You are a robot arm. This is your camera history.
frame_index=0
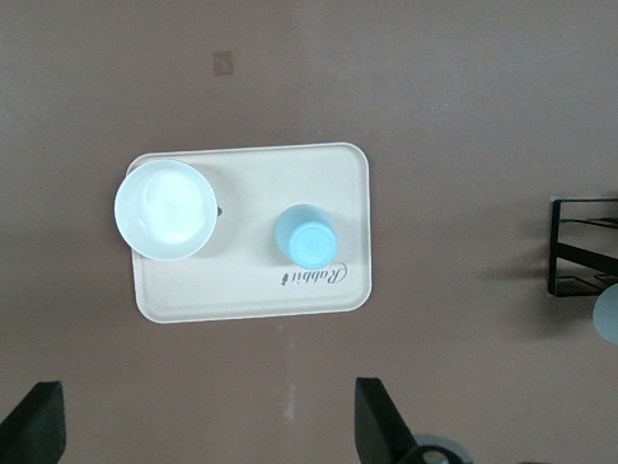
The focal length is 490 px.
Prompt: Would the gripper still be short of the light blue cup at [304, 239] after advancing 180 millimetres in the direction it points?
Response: yes

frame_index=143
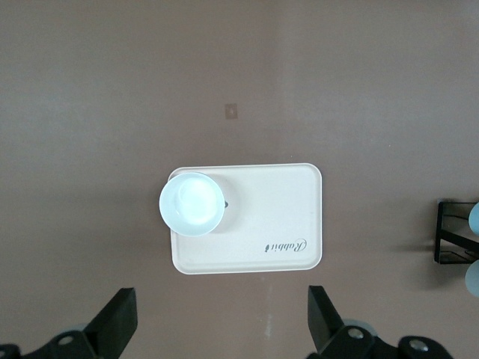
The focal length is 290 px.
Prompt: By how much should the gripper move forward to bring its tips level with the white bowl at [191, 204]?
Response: 407 millimetres

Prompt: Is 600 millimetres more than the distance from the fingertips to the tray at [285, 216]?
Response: yes

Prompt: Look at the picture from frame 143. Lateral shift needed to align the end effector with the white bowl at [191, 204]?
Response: left 88 millimetres

